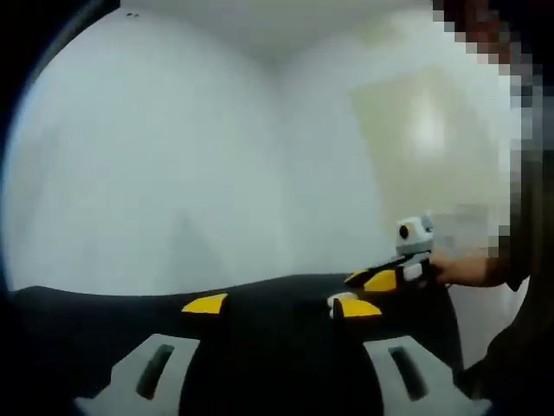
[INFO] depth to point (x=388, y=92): 0.65 m
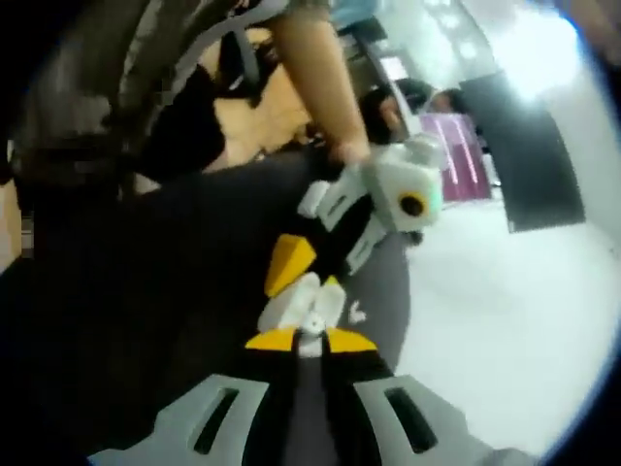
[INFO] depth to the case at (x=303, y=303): 0.14 m
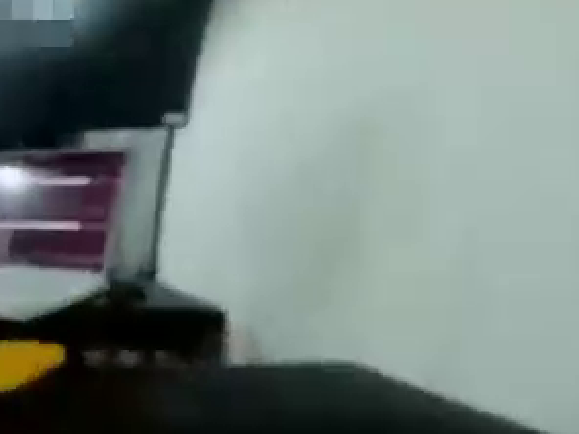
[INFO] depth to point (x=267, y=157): 1.23 m
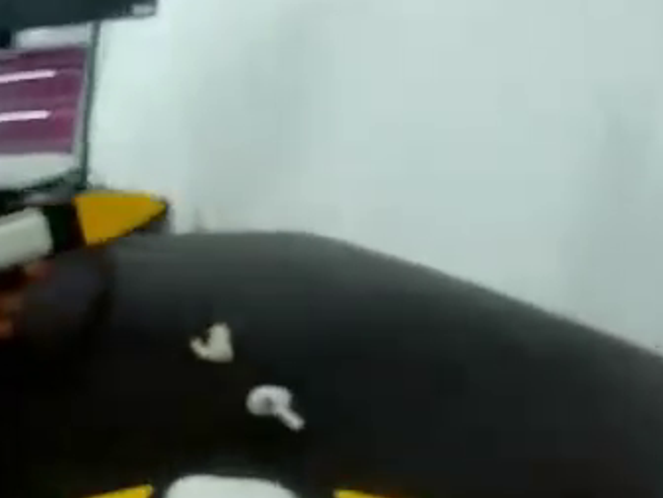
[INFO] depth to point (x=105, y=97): 1.83 m
